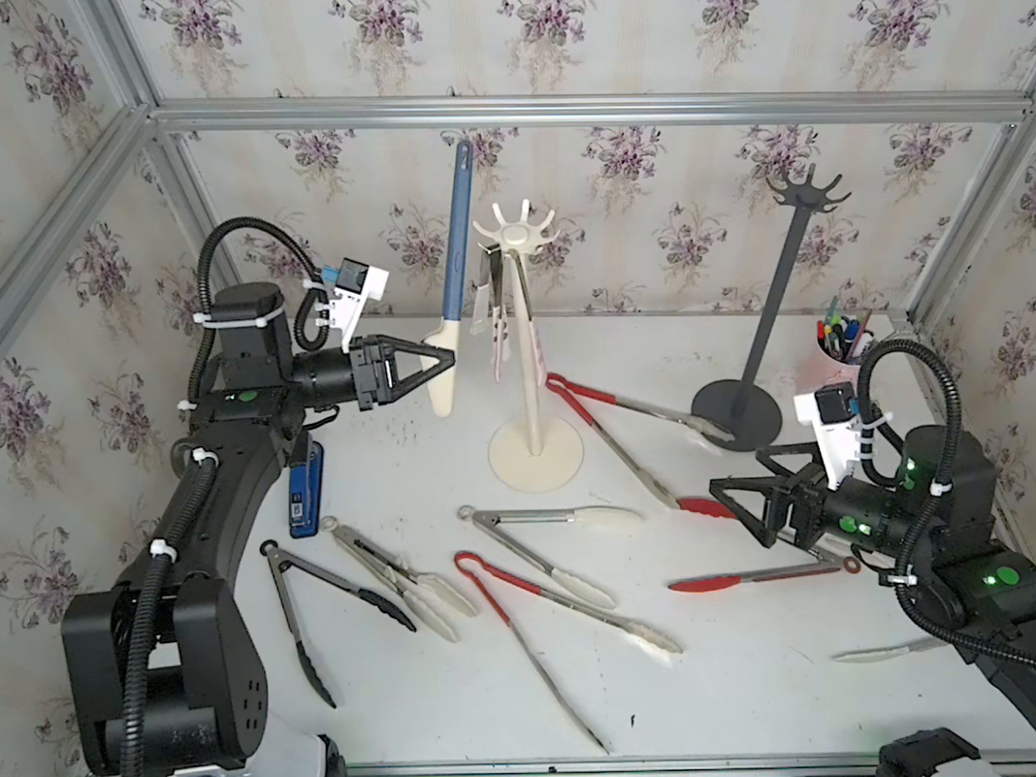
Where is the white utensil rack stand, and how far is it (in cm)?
(533, 459), 104.4 cm
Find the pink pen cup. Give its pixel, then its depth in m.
(840, 338), 1.044 m
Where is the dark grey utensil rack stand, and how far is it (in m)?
(743, 414), 1.091 m
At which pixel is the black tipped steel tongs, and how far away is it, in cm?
(282, 556), 93.2 cm
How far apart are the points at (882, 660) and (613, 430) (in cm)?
46.3
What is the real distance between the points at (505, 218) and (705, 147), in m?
0.438
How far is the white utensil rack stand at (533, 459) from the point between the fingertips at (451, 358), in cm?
33.6
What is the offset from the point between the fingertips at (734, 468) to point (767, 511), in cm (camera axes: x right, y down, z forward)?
1.1, 3.0, -8.1
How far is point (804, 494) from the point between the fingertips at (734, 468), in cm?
10.6
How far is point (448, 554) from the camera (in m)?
0.951
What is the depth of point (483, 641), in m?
0.874
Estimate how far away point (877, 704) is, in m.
0.833
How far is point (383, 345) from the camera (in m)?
0.701
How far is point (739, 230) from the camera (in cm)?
116.3
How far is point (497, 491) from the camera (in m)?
1.021
